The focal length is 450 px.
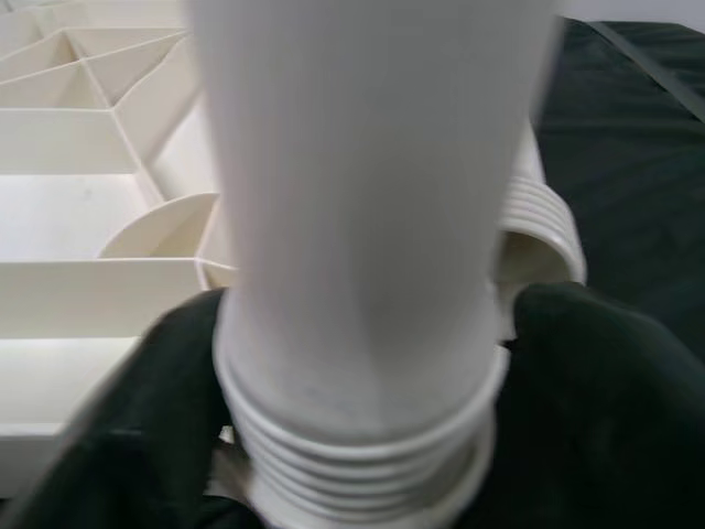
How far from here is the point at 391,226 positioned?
0.052 m

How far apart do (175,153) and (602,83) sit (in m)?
0.272

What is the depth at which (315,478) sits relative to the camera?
2.41 inches

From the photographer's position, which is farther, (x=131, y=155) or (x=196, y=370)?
(x=131, y=155)

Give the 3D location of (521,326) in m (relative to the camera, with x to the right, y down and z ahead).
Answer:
(0.030, 0.012, 0.080)

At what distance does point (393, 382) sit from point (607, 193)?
0.179m

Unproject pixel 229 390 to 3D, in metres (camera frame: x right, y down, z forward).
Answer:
(-0.018, 0.020, 0.066)

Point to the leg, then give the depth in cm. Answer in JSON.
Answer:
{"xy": [365, 219], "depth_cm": 5.2}

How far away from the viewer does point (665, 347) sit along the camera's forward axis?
0.065 m

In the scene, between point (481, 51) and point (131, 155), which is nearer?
point (481, 51)

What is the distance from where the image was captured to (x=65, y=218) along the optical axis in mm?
187

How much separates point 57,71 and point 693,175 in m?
0.331

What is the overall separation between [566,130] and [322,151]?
0.236 meters

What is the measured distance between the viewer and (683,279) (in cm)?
15.3

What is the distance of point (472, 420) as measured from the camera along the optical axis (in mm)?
61

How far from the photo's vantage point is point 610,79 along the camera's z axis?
298 millimetres

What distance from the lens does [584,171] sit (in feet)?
0.685

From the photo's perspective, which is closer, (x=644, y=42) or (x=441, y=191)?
(x=441, y=191)
